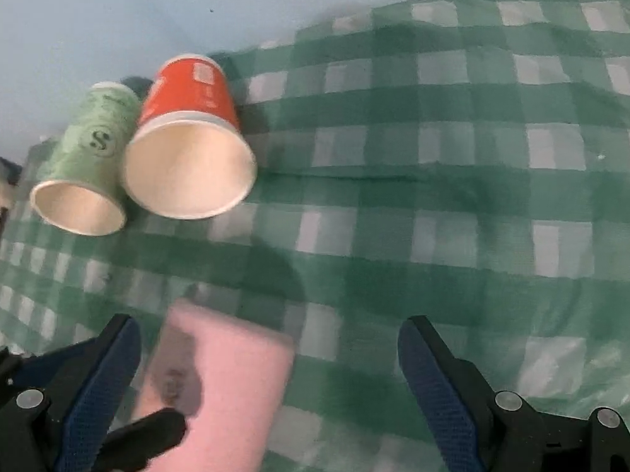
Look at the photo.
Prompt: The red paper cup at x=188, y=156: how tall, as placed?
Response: around 8.3 centimeters

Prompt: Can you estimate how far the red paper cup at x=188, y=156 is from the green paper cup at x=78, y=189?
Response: around 13.4 centimeters

